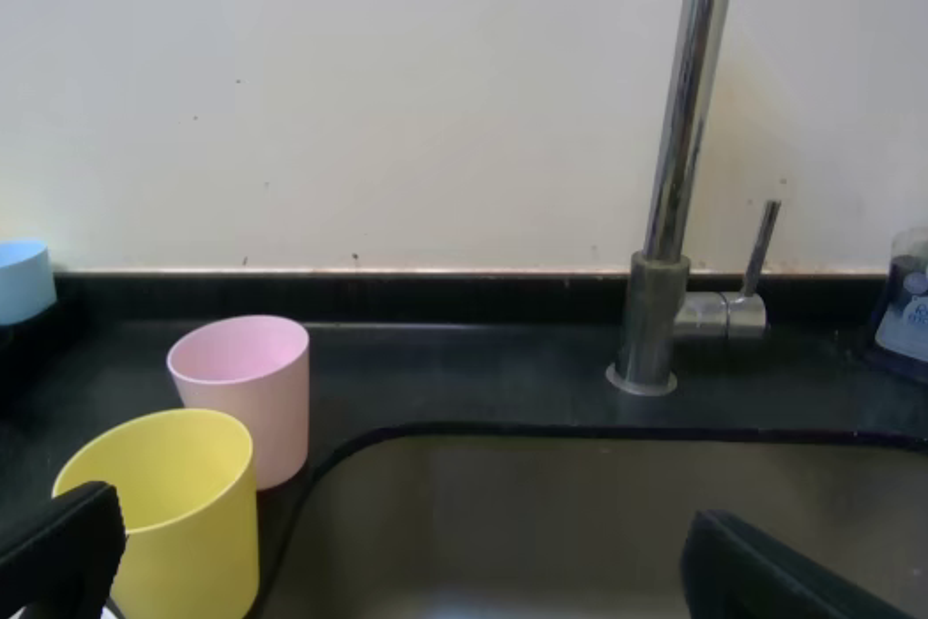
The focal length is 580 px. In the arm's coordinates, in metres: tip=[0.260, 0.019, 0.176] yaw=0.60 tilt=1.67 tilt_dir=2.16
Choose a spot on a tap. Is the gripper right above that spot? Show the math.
Tap: pixel (667, 230)
Where the gripper would land: below the picture
Gap right in the picture ≈ 0.134 m
Gap up in the picture ≈ 0.262 m
Picture right, in the arm's axes = (cos(yaw), sin(yaw)) = (cos(0.60), sin(0.60)) = (0.825, 0.565)
Picture up, in the arm's axes = (-sin(yaw), cos(yaw)) = (-0.565, 0.825)
Move = gap right × picture right + gap up × picture up = 0.134 × (0.825, 0.565) + 0.262 × (-0.565, 0.825) = (-0.037, 0.292) m
Goal = tip + move = (0.260, 0.019) + (-0.037, 0.292) = (0.223, 0.311) m
Length of the move = √((-0.037)² + 0.292²) = 0.294 m
Lined up (within 0.02 m)? 0.294 ≥ 0.02, so no
